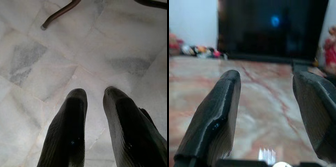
Find the distance between the fork at (266, 153) and the camera. Give it in centimeters.
=> approximately 21.1 centimetres
Find the depth of the surface at (173, 97). Give it in centimeters.
=> approximately 34.5 centimetres
Let me check the distance from the surface at (262, 86) to the fork at (266, 153). Give it in centimeters.
=> approximately 25.8 centimetres
Quick one: depth of the surface at (335, 67) in centimeters?
=> approximately 125.1 centimetres
Please report the distance between the lens and the surface at (172, 127). Give it in centimeters.
=> approximately 24.4 centimetres
For this image, determine the depth of the surface at (262, 86). Give it in centimeters.
=> approximately 45.1 centimetres
Say the depth of the surface at (229, 144). Give it in centimeters.
=> approximately 6.5 centimetres
